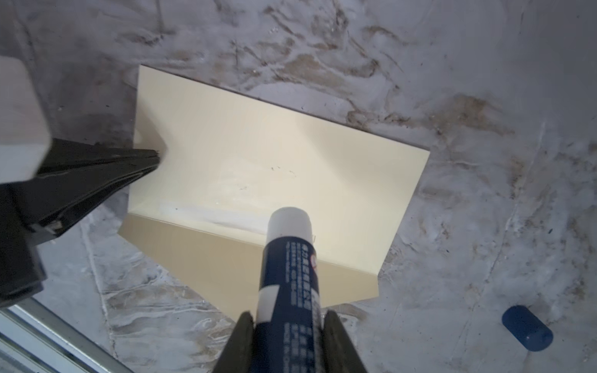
Question: Can you estimate how far the surface at <464, 40> is from the surface at <353, 286>?
(A) 19.9 cm
(B) 11.5 cm
(C) 6.7 cm
(D) 34.3 cm
Answer: A

Question: What's the camera's distance to the surface at <260, 146>?
(A) 41.2 cm
(B) 19.5 cm
Answer: B

Question: Is the surface at <97, 274> further away from the camera than the surface at <242, 330>?
(A) No
(B) Yes
Answer: B

